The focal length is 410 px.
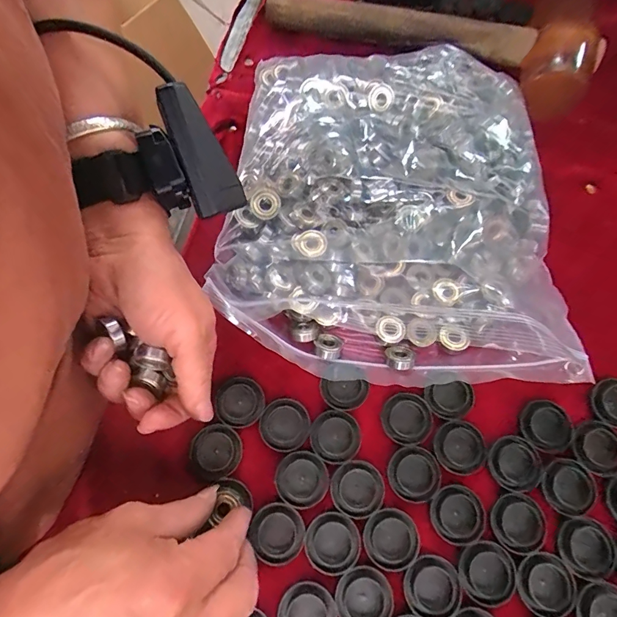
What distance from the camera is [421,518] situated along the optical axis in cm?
25.0

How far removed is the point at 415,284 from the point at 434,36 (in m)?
0.229

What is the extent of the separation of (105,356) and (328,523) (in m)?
0.162

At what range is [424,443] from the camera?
263 mm

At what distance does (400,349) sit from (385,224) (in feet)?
0.295

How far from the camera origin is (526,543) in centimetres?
24.4

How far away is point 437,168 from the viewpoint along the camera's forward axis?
272 millimetres

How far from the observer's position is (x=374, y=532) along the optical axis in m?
0.247

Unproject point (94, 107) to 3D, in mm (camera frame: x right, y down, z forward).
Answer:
(-114, -107, 217)

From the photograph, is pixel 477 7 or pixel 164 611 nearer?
pixel 164 611

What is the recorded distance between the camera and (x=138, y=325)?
21.5 cm

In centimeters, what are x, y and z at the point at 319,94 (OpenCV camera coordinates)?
(0.8, -15.9, 30.3)

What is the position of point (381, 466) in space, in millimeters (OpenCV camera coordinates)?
(47, 101, 260)

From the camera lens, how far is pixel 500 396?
0.870 ft

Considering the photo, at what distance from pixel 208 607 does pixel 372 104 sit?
0.321 metres

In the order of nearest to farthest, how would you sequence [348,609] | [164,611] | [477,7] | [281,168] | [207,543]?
1. [164,611]
2. [207,543]
3. [348,609]
4. [281,168]
5. [477,7]

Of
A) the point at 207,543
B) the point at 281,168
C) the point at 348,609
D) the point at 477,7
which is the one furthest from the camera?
the point at 477,7

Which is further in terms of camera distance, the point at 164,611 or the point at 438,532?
the point at 438,532

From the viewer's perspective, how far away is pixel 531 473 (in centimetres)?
25.9

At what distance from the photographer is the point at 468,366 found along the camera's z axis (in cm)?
26.9

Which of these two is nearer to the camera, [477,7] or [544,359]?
[544,359]

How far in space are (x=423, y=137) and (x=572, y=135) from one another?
0.178 meters

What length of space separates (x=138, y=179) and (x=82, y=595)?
0.192 meters
